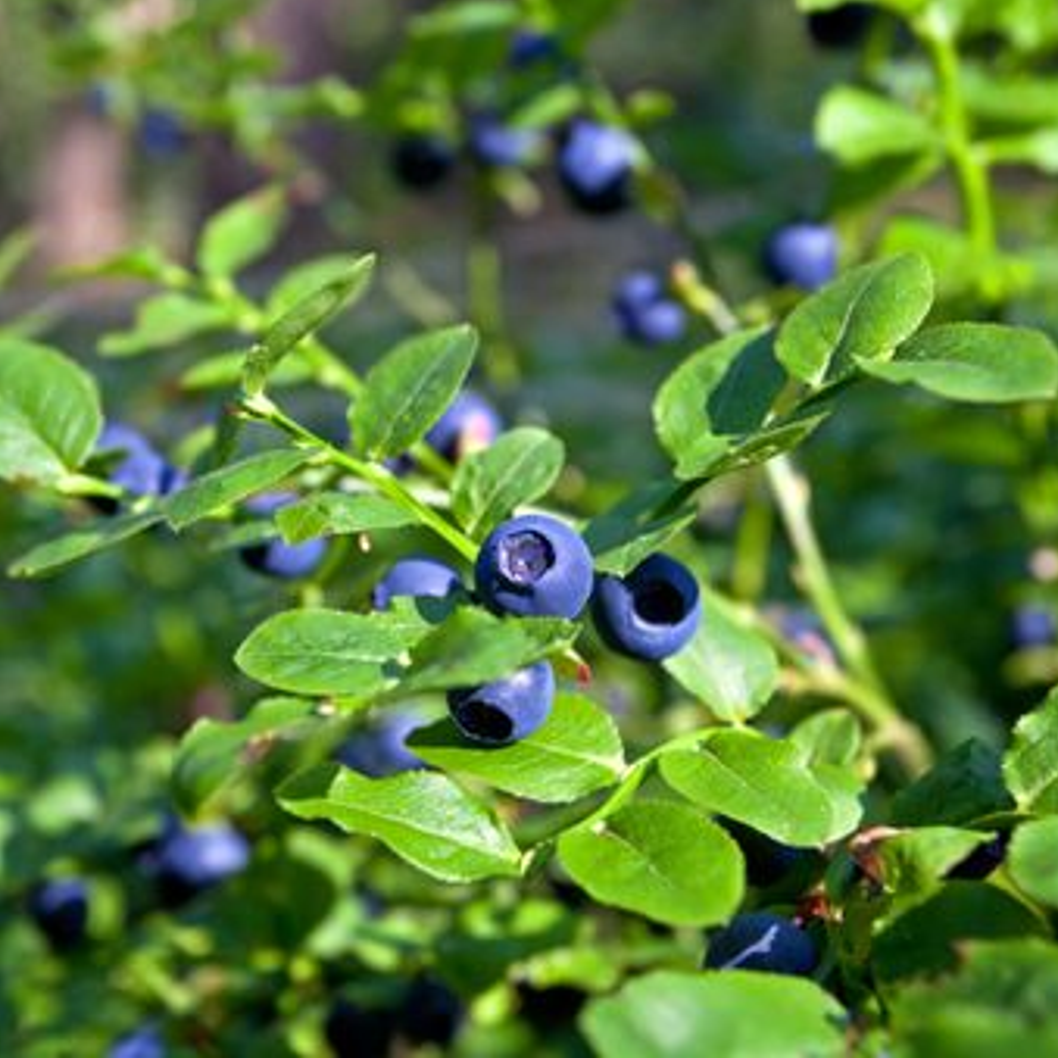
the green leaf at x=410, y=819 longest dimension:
18mm.
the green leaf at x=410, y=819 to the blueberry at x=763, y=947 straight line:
27mm.
